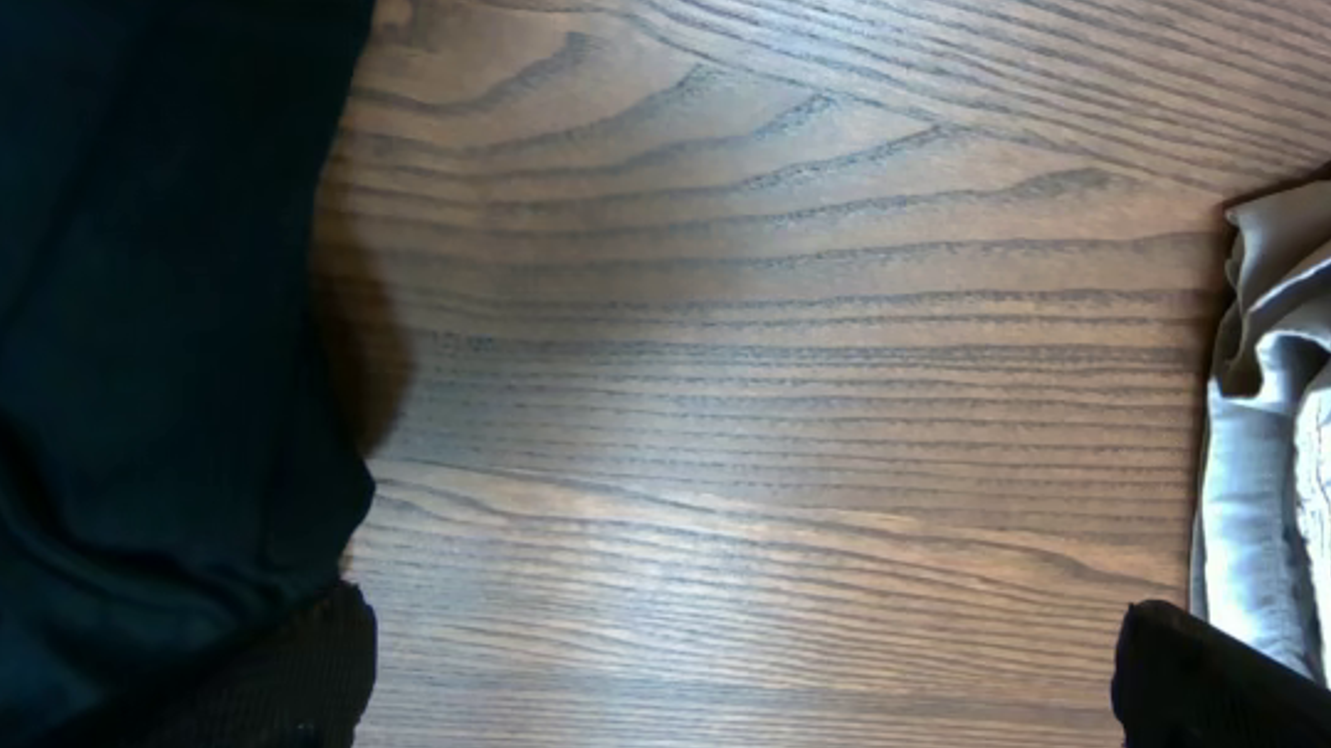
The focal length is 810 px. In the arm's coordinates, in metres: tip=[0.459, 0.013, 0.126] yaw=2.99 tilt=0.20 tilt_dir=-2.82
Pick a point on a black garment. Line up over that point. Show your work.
Black garment: pixel (164, 480)
Spot straight below the gripper: (661, 297)
Gap right in the image: about -0.115 m
Gap up in the image: about -0.028 m
Image right, in the arm's axes = (cos(yaw), sin(yaw)) = (cos(2.99), sin(2.99)) = (-0.989, 0.151)
Image up, in the arm's axes = (-sin(yaw), cos(yaw)) = (-0.151, -0.989)
Move = gap right * image right + gap up * image up = -0.115 * (-0.989, 0.151) + (-0.028) * (-0.151, -0.989) = (0.118, 0.010) m
Goal = tip + move = (0.459, 0.013) + (0.118, 0.010) = (0.577, 0.023) m
Length of the move = sqrt(0.118^2 + 0.010^2) = 0.118 m
Lined up already (within 0.02 m)? 0.118 >= 0.02, so no
